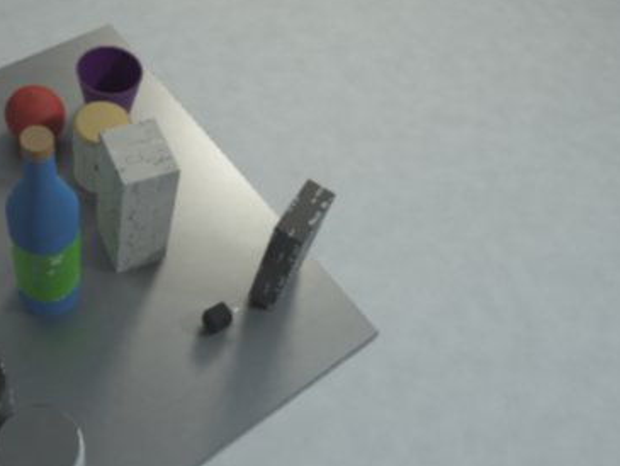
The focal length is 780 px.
Given the cup at (x=109, y=75) and the box at (x=135, y=193), return the one farther from the camera. Tell me briefly.
=> It would be the cup.
Given the plug at (x=218, y=317) and the bottle at (x=43, y=230), return the one farther from the camera. Tell me briefly.
=> It would be the plug.
Given point (x=119, y=75) and point (x=454, y=147), return the one farther from the camera. Tell me briefly.
=> It would be point (x=454, y=147).
Given point (x=167, y=208) and point (x=189, y=210), return the one farther from the camera. Tell me briefly.
=> It would be point (x=189, y=210).
Given point (x=197, y=427) and point (x=602, y=281), return the one farther from the camera. Tell me briefly.
=> It would be point (x=602, y=281).
